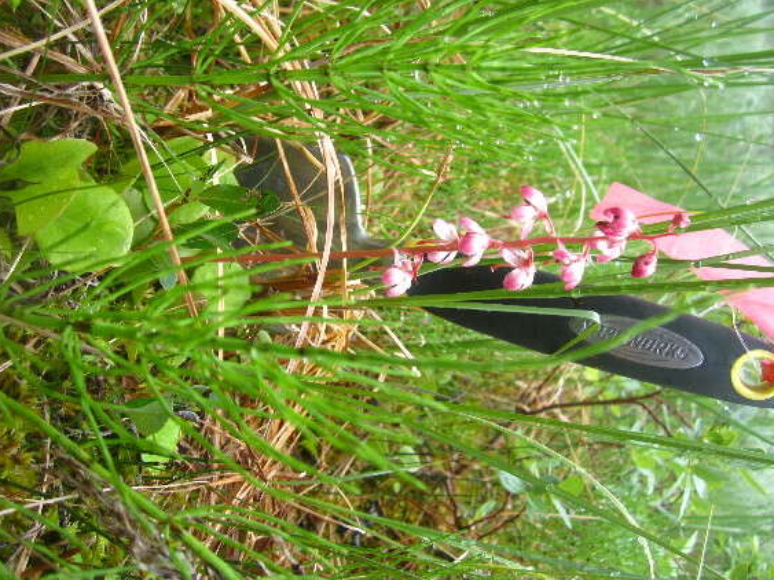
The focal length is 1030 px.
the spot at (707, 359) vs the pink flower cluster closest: the pink flower cluster
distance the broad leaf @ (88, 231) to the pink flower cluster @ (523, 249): 148mm
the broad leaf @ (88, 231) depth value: 353mm
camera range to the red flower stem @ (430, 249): 352mm
